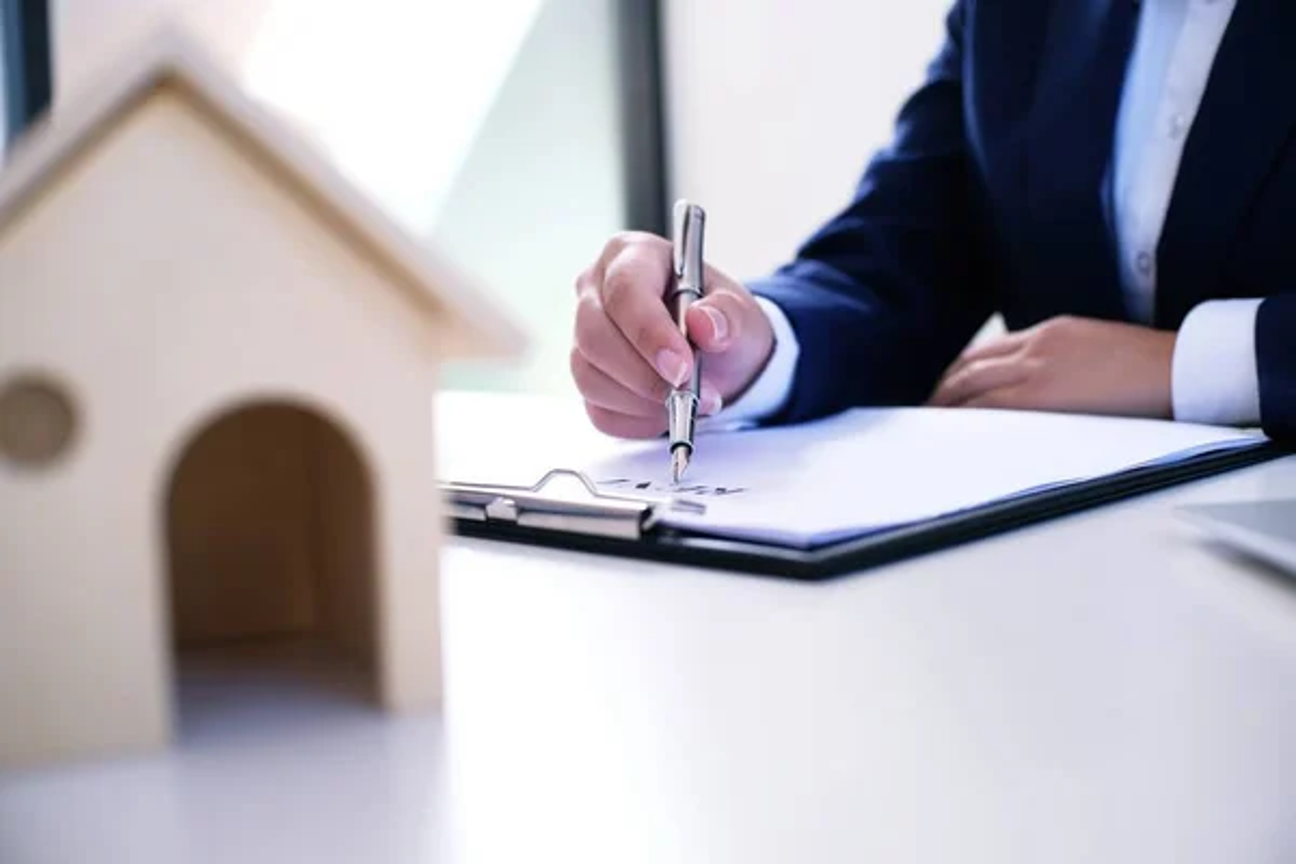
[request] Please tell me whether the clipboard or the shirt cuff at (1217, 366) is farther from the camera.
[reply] the shirt cuff
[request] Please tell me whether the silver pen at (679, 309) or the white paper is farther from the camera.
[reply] the silver pen
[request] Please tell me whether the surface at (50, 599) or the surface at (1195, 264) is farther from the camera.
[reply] the surface at (1195, 264)
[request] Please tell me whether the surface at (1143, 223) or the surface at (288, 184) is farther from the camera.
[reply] the surface at (1143, 223)
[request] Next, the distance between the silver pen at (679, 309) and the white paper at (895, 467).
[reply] 16.3 centimetres
